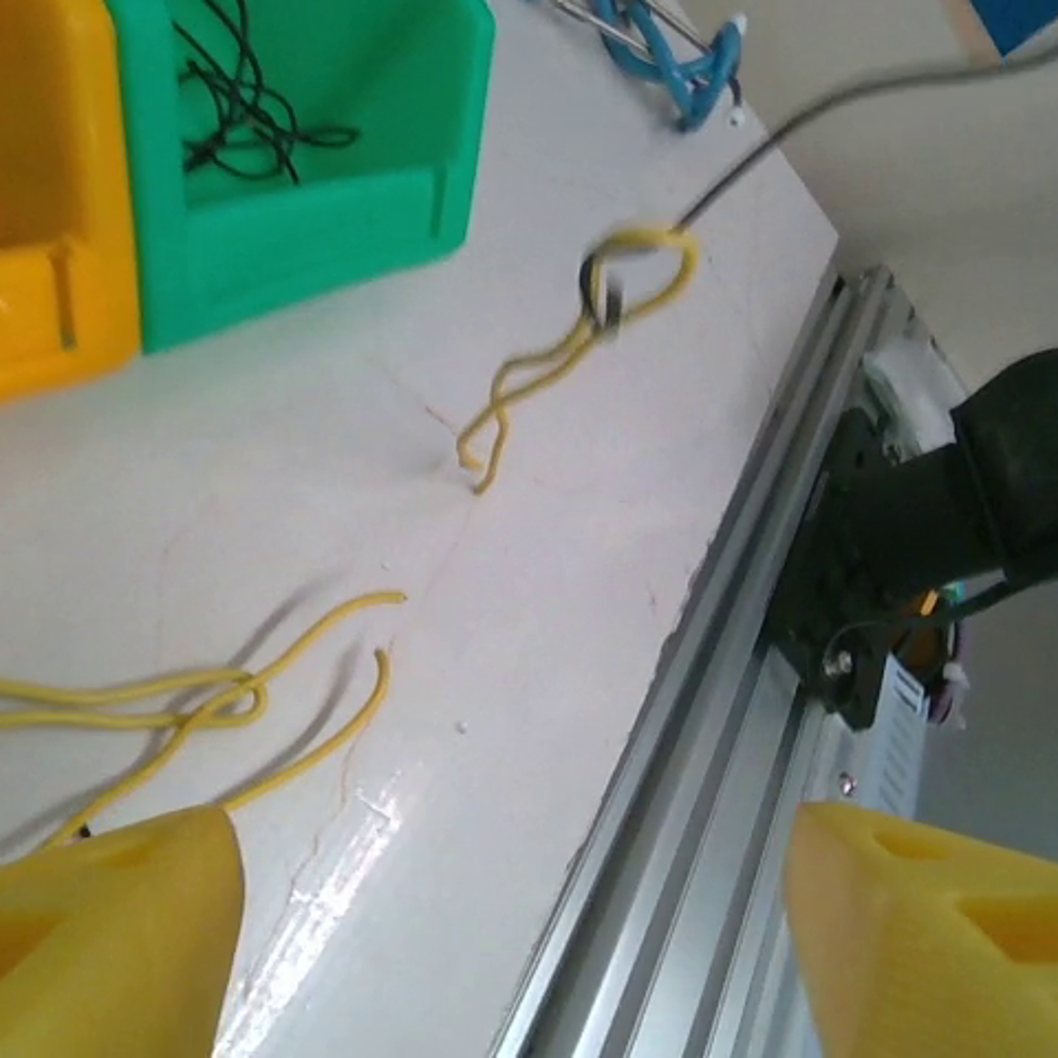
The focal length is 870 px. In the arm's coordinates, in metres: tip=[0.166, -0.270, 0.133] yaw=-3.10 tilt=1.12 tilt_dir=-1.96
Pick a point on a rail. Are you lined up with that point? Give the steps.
Rail: at (673, 814)
Going straight down, the gripper lands at: (134, 924)
Gap right in the image ~ 0.173 m
Gap up in the image ~ 0.041 m
Image right, in the arm's axes = (cos(yaw), sin(yaw)) = (cos(-3.10), sin(-3.10)) = (-0.999, -0.042)
Image up, in the arm's axes = (-sin(yaw), cos(yaw)) = (0.042, -0.999)
Move = gap right * image right + gap up * image up = 0.173 * (-0.999, -0.042) + 0.041 * (0.042, -0.999) = (-0.171, -0.048) m
Goal = tip + move = (0.166, -0.270) + (-0.171, -0.048) = (-0.005, -0.318) m
Length of the move = sqrt((-0.171)**2 + (-0.048)**2) = 0.178 m
Lined up (within 0.02 m)? 0.178 >= 0.02, so no
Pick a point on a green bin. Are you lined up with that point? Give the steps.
Green bin: at (342, 155)
Going straight down, the gripper lands at: (134, 924)
Gap right in the image ~ 0.013 m
Gap up in the image ~ 0.216 m
Image right, in the arm's axes = (cos(yaw), sin(yaw)) = (cos(-3.10), sin(-3.10)) = (-0.999, -0.042)
Image up, in the arm's axes = (-sin(yaw), cos(yaw)) = (0.042, -0.999)
Move = gap right * image right + gap up * image up = 0.013 * (-0.999, -0.042) + 0.216 * (0.042, -0.999) = (-0.004, -0.216) m
Goal = tip + move = (0.166, -0.270) + (-0.004, -0.216) = (0.162, -0.486) m
Length of the move = sqrt((-0.004)**2 + (-0.216)**2) = 0.216 m
Lined up (within 0.02 m)? 0.216 >= 0.02, so no
